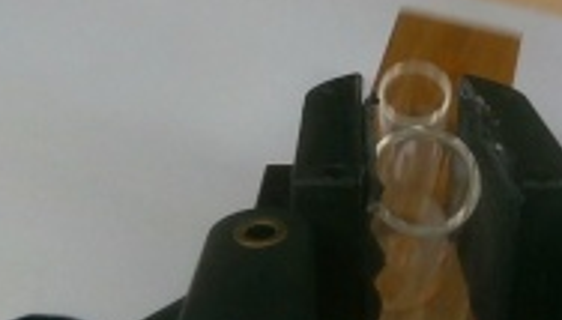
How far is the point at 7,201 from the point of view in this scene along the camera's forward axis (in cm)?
25.5

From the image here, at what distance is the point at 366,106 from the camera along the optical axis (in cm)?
10.9

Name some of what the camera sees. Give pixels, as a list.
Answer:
- clear glass tube [425,186]

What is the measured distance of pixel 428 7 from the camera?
0.30 meters

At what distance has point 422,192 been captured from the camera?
0.09 meters

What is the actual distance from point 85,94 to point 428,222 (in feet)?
0.72

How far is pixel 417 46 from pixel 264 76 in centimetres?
11.8

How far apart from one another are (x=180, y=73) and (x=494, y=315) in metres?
0.22

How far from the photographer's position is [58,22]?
1.006 ft

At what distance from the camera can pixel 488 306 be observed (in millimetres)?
83

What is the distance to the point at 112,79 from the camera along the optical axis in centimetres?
28.6

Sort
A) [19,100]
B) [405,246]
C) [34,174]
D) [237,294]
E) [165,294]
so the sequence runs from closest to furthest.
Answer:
[237,294] → [405,246] → [165,294] → [34,174] → [19,100]

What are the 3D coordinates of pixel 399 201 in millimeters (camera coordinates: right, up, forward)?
(17, -6, 93)

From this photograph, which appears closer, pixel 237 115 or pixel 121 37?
pixel 237 115

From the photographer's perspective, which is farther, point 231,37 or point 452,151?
point 231,37

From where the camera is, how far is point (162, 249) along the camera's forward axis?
24.0 centimetres

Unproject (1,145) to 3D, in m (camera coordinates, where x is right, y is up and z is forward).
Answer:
(-0.110, 0.007, 0.270)
